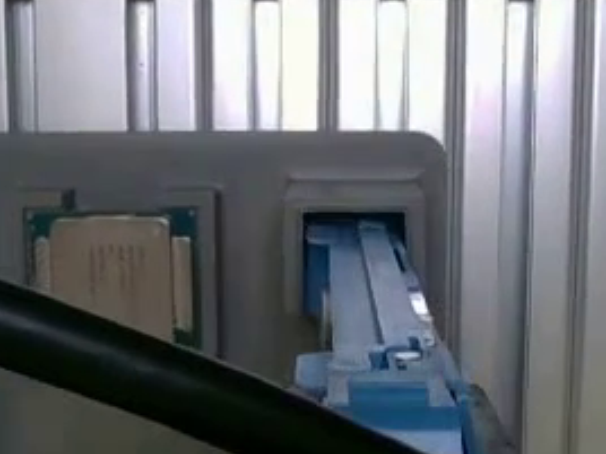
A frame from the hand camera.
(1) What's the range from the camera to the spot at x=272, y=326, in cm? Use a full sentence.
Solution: From the lens, the spot at x=272, y=326 is about 28.6 centimeters away.
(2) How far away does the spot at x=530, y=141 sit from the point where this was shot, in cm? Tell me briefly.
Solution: The camera depth at the spot at x=530, y=141 is 28.1 centimeters.
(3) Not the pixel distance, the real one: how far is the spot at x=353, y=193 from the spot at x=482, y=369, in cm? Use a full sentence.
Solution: In the real scene, the spot at x=353, y=193 and the spot at x=482, y=369 are separated by 7.8 centimeters, point to point.
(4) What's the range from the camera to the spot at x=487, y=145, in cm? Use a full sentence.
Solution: The spot at x=487, y=145 has a depth from the camera of 28.2 centimeters.
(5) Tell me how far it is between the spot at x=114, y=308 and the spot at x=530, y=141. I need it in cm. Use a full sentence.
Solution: The vector from the spot at x=114, y=308 to the spot at x=530, y=141 has a length of 14.0 centimeters.
